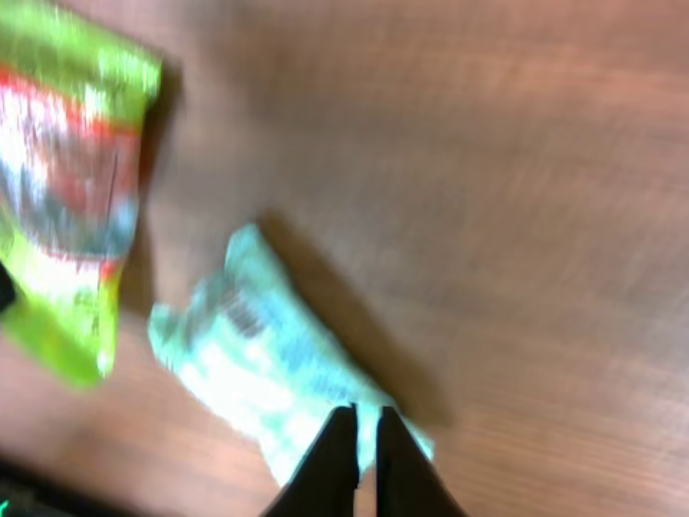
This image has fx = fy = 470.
Question: how far away is the point at [227, 152] from the packet at [256, 359]
Report lengths in inches.
Answer: 3.4 inches

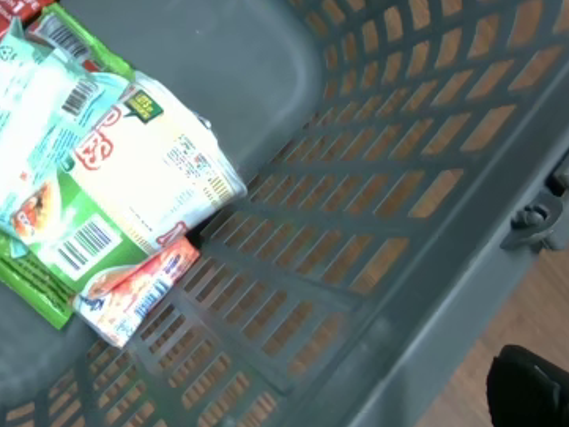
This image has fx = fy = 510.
Question: how far away is the pale packet at [18, 129] from the point at [262, 393]
Report lengths in inches.
Answer: 8.4 inches

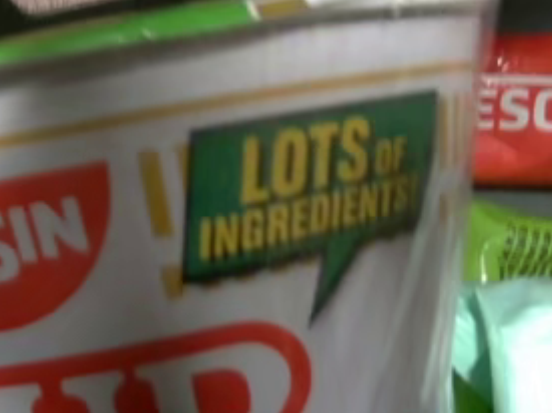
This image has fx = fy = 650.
Question: how far away is the point at [520, 235] from the point at [55, 291]
Report lengths in inches.
Answer: 3.9 inches

